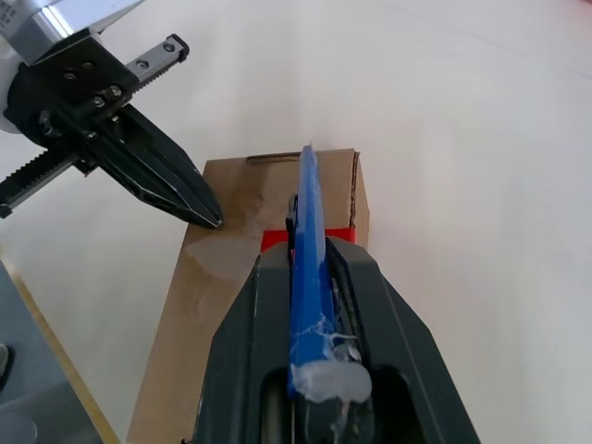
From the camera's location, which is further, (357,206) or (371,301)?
(357,206)

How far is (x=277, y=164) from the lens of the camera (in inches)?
7.92

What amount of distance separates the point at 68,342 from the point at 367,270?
254mm

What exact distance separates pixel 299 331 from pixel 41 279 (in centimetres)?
29.5

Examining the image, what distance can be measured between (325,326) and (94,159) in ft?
0.532

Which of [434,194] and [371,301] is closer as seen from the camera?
[371,301]

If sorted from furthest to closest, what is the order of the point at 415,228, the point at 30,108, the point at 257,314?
the point at 415,228
the point at 30,108
the point at 257,314

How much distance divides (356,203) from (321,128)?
0.128 m

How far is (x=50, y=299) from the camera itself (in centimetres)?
26.9

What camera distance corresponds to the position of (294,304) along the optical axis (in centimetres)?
6.6

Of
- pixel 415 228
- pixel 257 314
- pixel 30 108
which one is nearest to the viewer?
pixel 257 314

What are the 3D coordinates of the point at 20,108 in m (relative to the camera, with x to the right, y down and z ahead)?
(-0.123, -0.052, 0.162)

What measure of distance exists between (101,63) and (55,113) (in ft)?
0.101

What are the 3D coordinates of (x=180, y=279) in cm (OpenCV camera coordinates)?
(-5.4, 2.9, 17.9)

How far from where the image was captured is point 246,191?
0.647 ft

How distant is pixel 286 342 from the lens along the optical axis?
2.39 inches

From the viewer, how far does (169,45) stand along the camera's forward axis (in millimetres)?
194

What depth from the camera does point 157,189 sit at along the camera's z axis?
17.6 cm

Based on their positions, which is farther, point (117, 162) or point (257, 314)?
point (117, 162)

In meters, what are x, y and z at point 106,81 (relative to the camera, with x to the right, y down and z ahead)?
(-0.084, -0.064, 0.164)

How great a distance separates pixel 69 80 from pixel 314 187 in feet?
0.420

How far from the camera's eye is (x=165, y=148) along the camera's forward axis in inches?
7.08

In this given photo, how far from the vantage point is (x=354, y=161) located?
0.603ft
